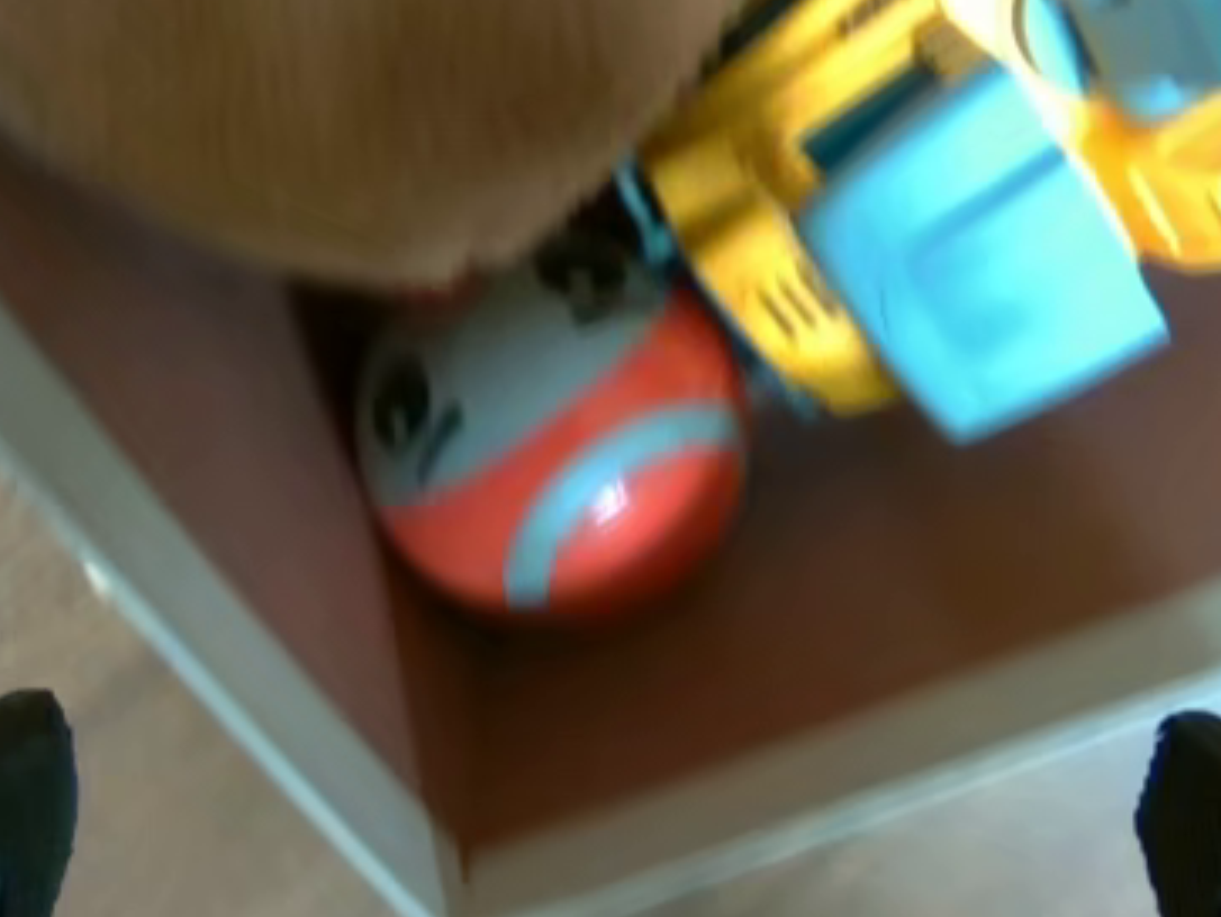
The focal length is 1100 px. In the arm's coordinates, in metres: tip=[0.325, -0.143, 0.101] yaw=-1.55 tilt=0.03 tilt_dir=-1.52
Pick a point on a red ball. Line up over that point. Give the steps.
Red ball: pixel (554, 402)
Spot straight below the gripper: (597, 437)
Gap right in the image ≈ -0.005 m
Gap up in the image ≈ 0.004 m
Image right, in the arm's axes = (cos(yaw), sin(yaw)) = (cos(-1.55), sin(-1.55)) = (0.021, -1.000)
Image up, in the arm's axes = (-sin(yaw), cos(yaw)) = (1.000, 0.021)
Move = gap right × image right + gap up × image up = -0.005 × (0.021, -1.000) + 0.004 × (1.000, 0.021) = (0.004, 0.005) m
New position = tip + move = (0.325, -0.143) + (0.004, 0.005) = (0.329, -0.138) m
Distance to move = √(0.004² + 0.005²) = 0.006 m
Already lined up (within 0.02 m)? 0.006 < 0.02, so yes
